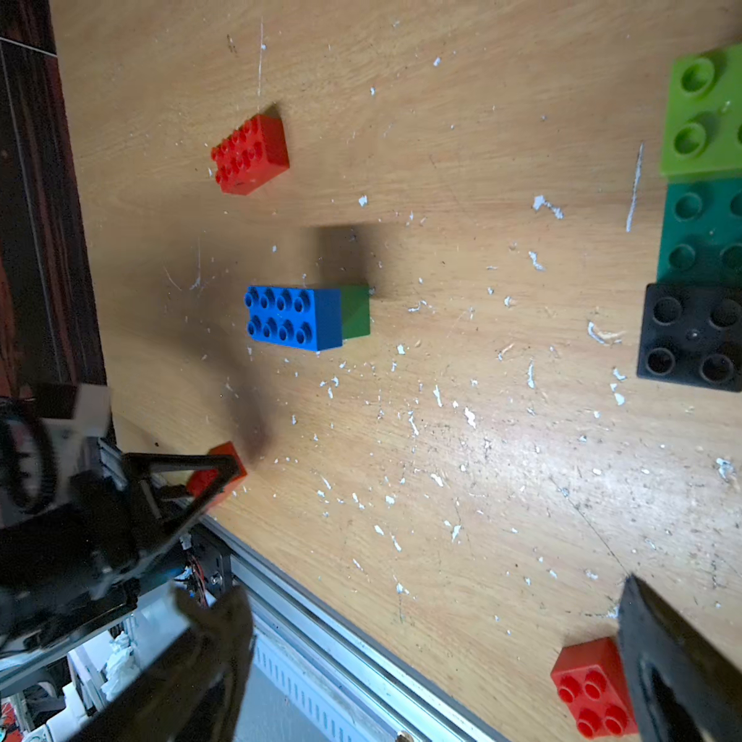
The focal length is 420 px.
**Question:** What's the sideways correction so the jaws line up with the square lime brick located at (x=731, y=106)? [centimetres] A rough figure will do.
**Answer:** Right 9 cm

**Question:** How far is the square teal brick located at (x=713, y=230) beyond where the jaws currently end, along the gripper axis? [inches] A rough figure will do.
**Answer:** Approx. 3 in

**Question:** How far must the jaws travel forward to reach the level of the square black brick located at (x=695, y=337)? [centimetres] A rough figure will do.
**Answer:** Approx. 6 cm

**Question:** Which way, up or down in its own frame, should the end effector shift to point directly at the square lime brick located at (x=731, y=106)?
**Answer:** Up

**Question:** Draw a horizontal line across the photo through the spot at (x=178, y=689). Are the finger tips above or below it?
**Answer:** Above

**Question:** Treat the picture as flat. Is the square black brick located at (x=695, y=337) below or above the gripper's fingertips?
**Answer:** Above

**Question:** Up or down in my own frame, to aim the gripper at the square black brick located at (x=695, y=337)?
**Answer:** Up

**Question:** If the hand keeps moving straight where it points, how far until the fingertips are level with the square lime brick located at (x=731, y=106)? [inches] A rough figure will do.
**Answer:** Approx. 3 in

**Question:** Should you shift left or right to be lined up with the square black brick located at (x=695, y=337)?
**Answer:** Right

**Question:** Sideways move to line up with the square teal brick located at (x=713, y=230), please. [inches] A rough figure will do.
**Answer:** Right 4 in

